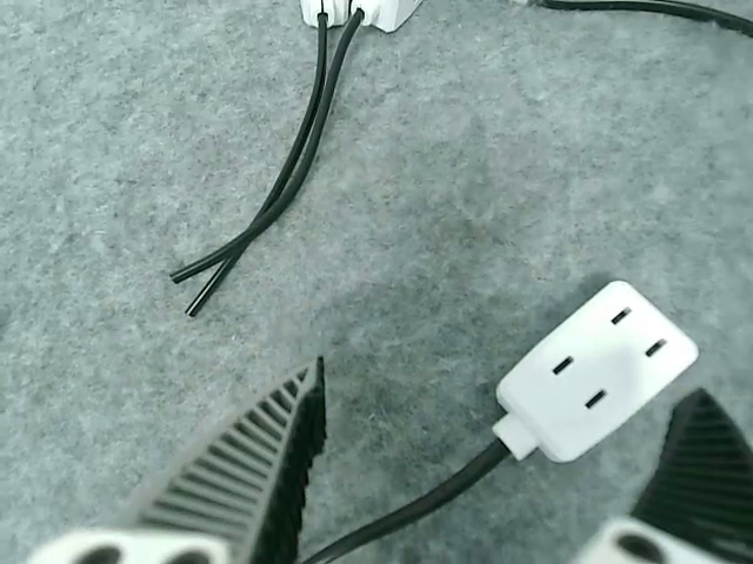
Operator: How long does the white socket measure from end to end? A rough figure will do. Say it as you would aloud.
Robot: Two inches
